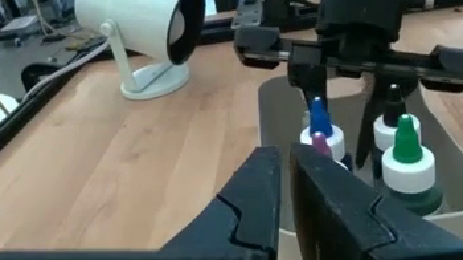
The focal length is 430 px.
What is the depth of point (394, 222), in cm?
6.6
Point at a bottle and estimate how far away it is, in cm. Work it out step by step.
Location: (409, 170)
Edges: (382, 173), (434, 161)
Span in pixels = √((434 - 382)² + (173 - 161)²) = 53 px
Physical span ≈ 2.8 cm
Distance = focal length × physical span / span in pixels = 430 × 2.8 / 53 = 22.7 cm
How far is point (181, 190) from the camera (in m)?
0.417
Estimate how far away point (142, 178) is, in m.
0.448
